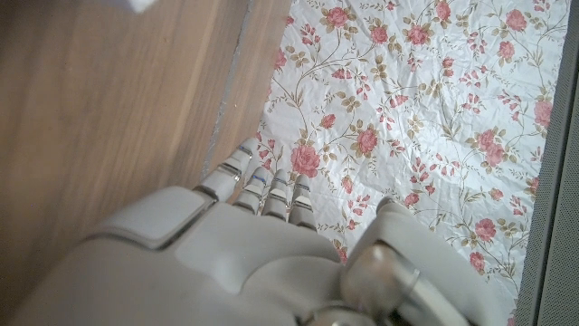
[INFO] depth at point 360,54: 566 mm
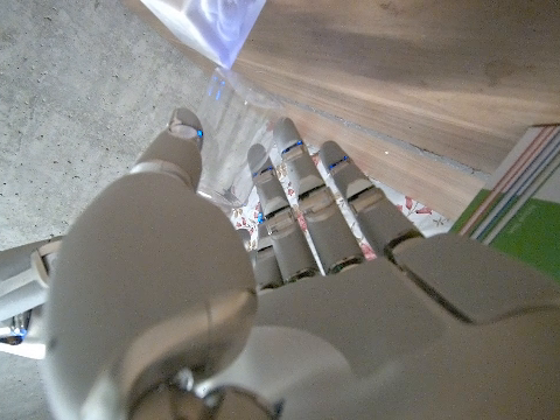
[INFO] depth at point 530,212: 127 mm
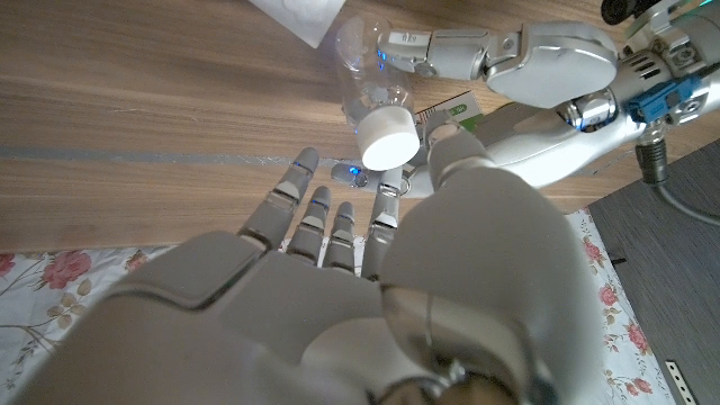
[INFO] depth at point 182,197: 371 mm
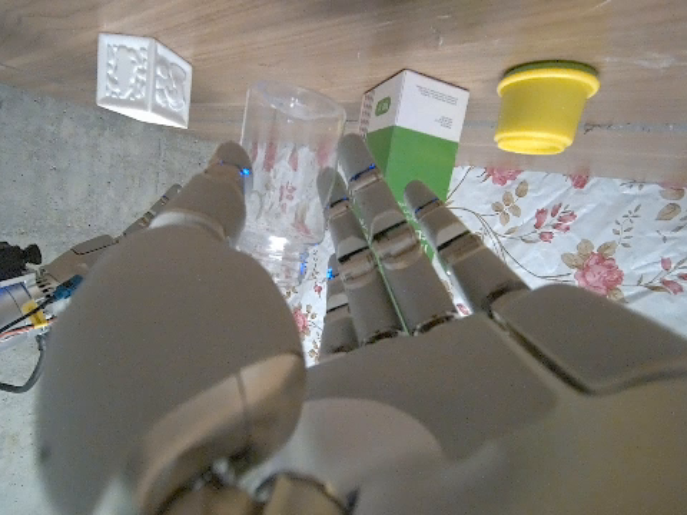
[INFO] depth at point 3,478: 686 mm
